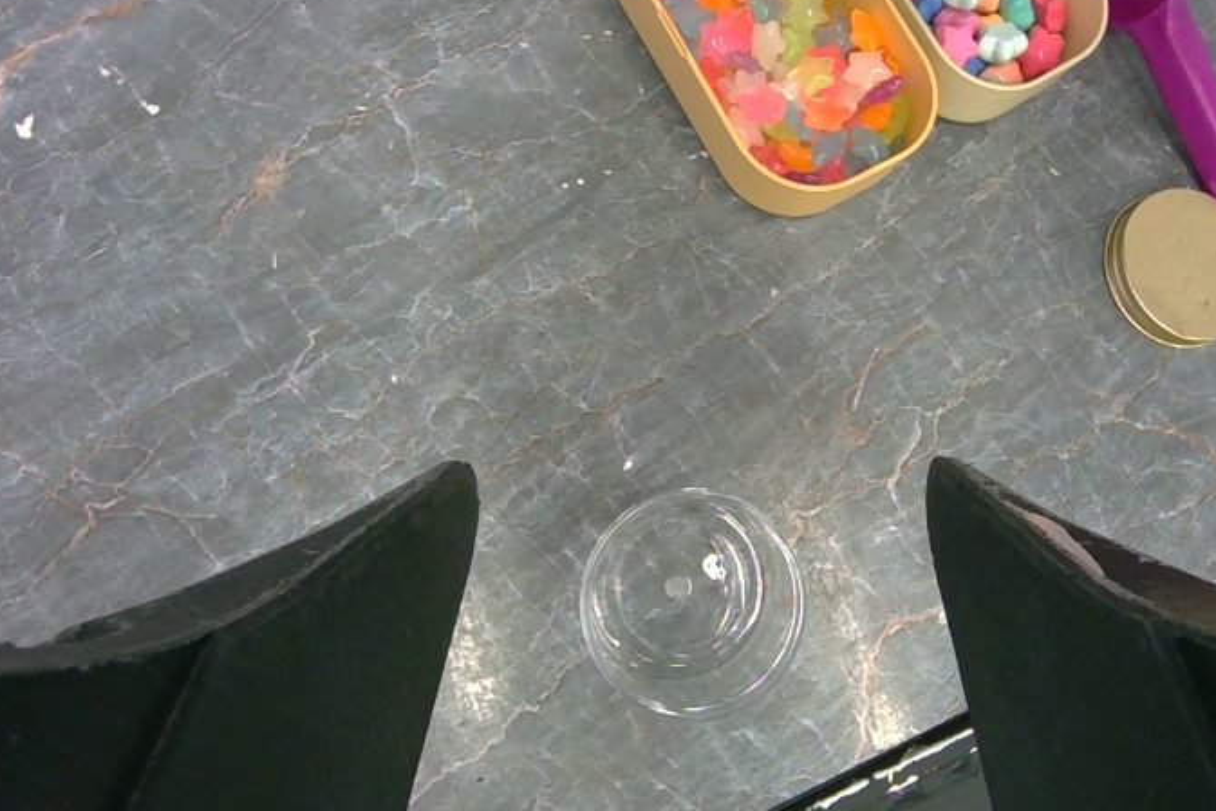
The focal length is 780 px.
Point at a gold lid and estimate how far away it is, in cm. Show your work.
Location: (1182, 261)
Endpoints: (1152, 195), (1211, 341)
Size in pixels = √((1211 − 1152)² + (341 − 195)²) = 157 px
Real size ≈ 8.1 cm
Depth = focal length × real size / size in pixels = 780 × 8.1 / 157 = 40.2 cm
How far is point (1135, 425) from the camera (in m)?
0.39
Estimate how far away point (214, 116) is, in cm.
33.7
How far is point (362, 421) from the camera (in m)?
0.33
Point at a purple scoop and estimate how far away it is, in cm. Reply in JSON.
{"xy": [1198, 116], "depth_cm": 39.7}
